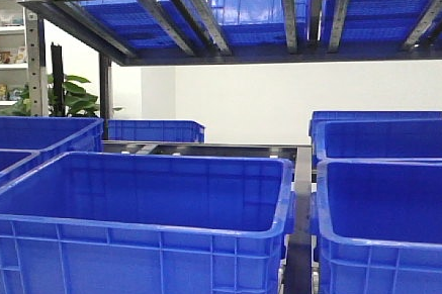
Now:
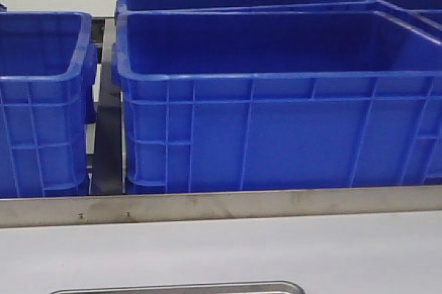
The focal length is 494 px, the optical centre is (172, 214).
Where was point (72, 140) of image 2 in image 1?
[267, 288]
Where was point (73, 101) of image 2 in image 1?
[274, 254]
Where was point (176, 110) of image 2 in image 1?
[377, 273]
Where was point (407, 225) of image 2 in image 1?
out of view
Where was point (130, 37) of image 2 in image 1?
[330, 188]
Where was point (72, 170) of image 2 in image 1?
out of view
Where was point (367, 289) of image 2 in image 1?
out of view
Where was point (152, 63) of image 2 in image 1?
[347, 206]
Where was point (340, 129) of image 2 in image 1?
out of view
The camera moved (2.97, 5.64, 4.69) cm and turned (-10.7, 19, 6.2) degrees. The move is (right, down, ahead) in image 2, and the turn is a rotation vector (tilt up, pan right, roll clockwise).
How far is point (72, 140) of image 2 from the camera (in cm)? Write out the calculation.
In image 1: (267, 288)
Lens distortion: small
Corrected for the turn = (267, 288) rotated by (10.7, -19, -6.2) degrees = (104, 193)
Parallax in y = 193 − 140 = 53 px
Pixels from centre = 193 − 214 = -21 px
Depth = (focal length × move down − pixels from centre × move ahead) ÷ parallax = (494 × 5.64 − (-21) × 4.69) ÷ 53 = (2786.16 − (-98.49)) ÷ 53 = 2884.65 ÷ 53 = 54.4 cm
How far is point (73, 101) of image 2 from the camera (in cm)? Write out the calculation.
In image 1: (274, 254)
Lens distortion: small
Corrected for the turn = (274, 254) rotated by (10.7, -19, -6.2) degrees = (107, 159)
Parallax in y = 159 − 101 = 58 px
Pixels from centre = 159 − 214 = -55 px
Depth = (focal length × move down − pixels from centre × move ahead) ÷ parallax = (494 × 5.64 − (-55) × 4.69) ÷ 58 = (2786.16 − (-257.95)) ÷ 58 = 3044.11 ÷ 58 = 52.5 cm
